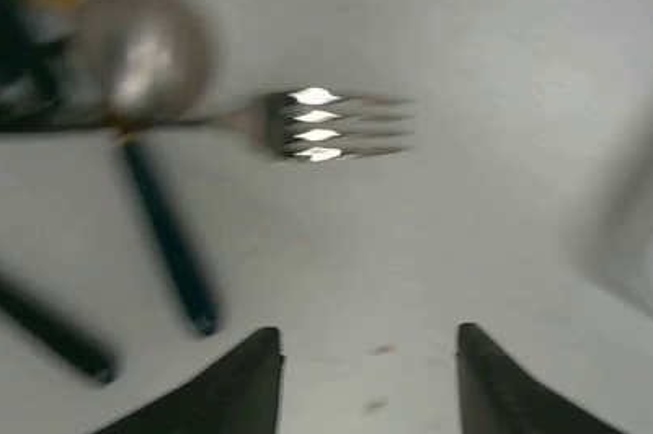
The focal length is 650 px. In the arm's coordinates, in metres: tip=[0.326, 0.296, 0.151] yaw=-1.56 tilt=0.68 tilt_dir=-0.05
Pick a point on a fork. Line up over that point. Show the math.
Fork: at (307, 124)
Going straight down, the gripper lands at: (365, 246)
Gap right in the picture ≈ -0.021 m
Gap up in the picture ≈ 0.050 m
Picture right, in the arm's axes = (cos(yaw), sin(yaw)) = (cos(-1.56), sin(-1.56)) = (0.011, -1.000)
Picture up, in the arm's axes = (-sin(yaw), cos(yaw)) = (1.000, 0.011)
Move = gap right × picture right + gap up × picture up = -0.021 × (0.011, -1.000) + 0.050 × (1.000, 0.011) = (0.050, 0.022) m
New position = tip + move = (0.326, 0.296) + (0.050, 0.022) = (0.376, 0.318) m
Distance to move = √(0.050² + 0.022²) = 0.055 m
Already lined up (within 0.02 m)? 0.055 ≥ 0.02, so no
